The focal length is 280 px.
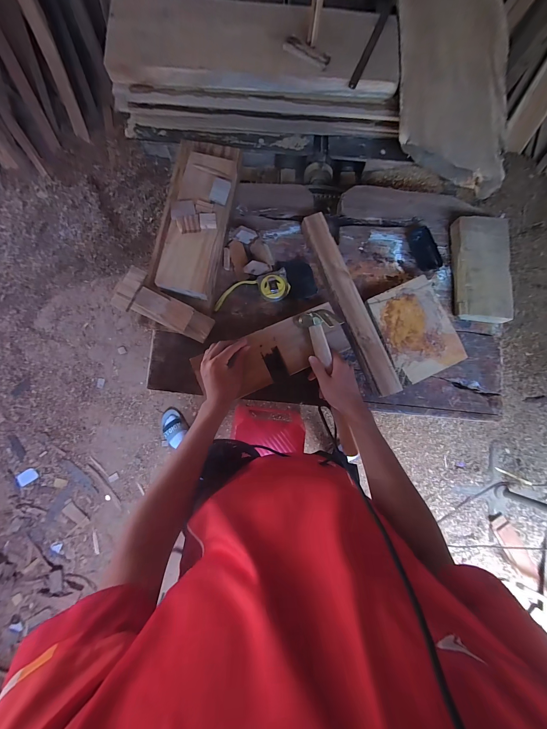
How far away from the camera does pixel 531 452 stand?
1527mm

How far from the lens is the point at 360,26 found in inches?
29.35

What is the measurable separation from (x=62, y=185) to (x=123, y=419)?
129.9cm

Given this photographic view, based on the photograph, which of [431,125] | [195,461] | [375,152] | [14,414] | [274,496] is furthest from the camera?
[14,414]

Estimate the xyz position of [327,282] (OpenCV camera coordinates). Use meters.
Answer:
(0.126, -0.192, 0.651)

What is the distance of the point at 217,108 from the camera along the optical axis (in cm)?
76.0

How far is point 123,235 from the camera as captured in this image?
1.468m

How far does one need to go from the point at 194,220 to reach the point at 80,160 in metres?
1.566

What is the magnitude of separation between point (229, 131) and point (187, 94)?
131mm

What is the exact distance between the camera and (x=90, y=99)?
1.492 meters

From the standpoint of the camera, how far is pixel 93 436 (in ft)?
4.527

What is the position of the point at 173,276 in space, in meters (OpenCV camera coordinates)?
(-0.200, -0.176, 0.557)

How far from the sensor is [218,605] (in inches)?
9.86

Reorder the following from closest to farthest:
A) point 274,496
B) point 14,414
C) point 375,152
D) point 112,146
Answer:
point 274,496
point 375,152
point 14,414
point 112,146

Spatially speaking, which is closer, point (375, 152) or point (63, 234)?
point (375, 152)

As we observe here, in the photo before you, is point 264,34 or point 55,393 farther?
point 55,393

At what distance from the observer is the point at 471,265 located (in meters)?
0.656

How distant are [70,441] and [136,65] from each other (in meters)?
1.464

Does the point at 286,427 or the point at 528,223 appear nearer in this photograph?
the point at 286,427

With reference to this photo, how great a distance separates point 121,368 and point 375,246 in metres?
1.294

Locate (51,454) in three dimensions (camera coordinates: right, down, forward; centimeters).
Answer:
(-106.6, 43.4, 133.6)

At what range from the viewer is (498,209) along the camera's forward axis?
5.385 ft

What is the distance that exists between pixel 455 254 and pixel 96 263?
5.271ft
